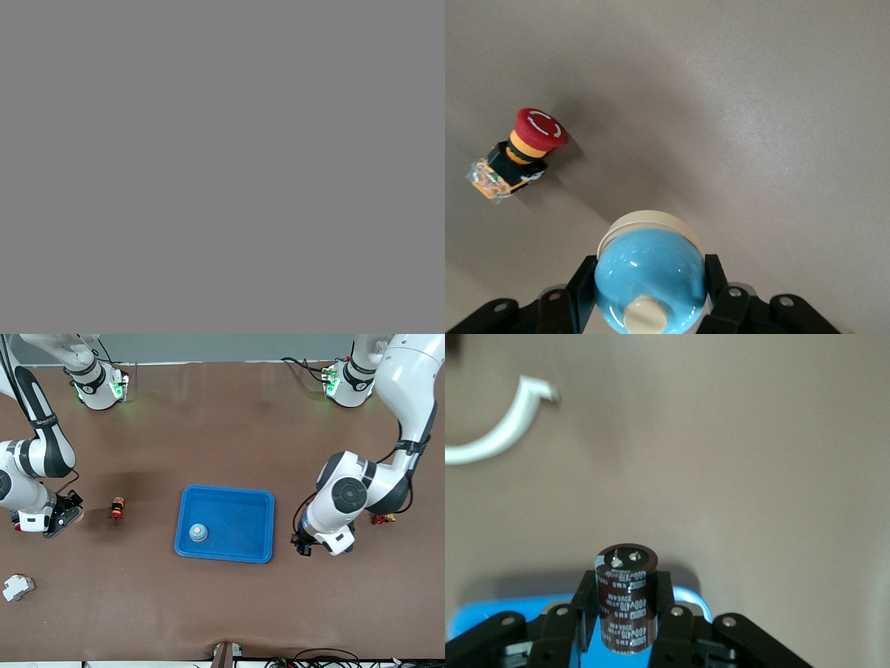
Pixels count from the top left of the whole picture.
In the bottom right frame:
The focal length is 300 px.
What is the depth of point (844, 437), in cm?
29.1
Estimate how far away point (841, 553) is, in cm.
31.5
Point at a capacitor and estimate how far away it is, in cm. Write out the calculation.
Pixel: (626, 604)
Edges: (626, 544), (626, 653)
Size in pixels = 653 − 544 = 109 px
Real size ≈ 5.1 cm
Distance from the camera = focal length × real size ÷ size in pixels = 300 × 5.1 ÷ 109 = 14.0 cm
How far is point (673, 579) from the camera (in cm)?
31.9
